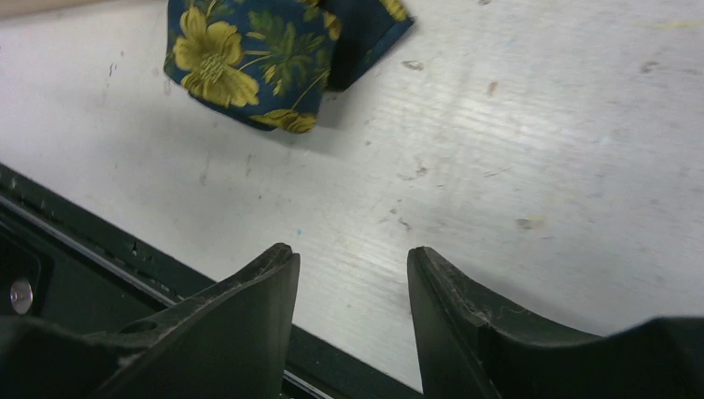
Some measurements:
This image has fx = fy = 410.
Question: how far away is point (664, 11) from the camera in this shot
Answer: ~163 mm

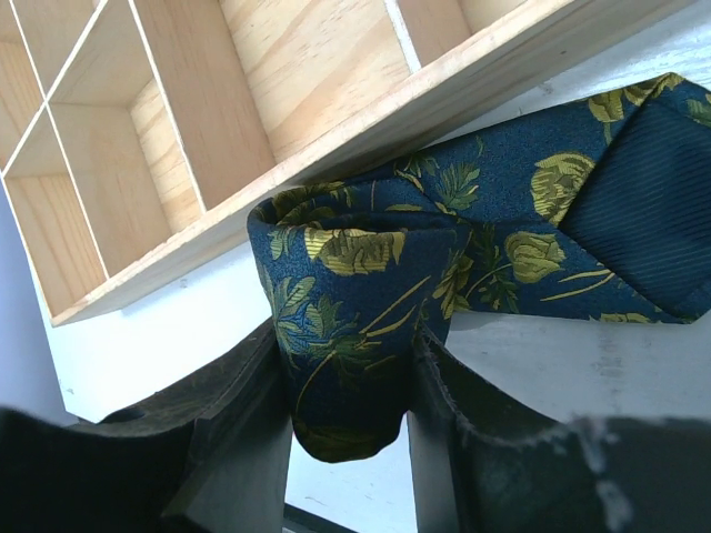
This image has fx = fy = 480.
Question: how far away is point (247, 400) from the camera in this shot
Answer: ~88 mm

